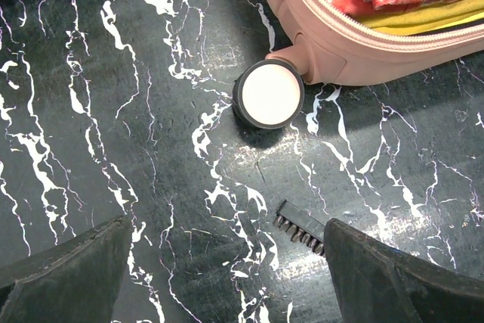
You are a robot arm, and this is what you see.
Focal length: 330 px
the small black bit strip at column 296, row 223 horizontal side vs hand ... Right
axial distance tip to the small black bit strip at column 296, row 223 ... 7.8 cm
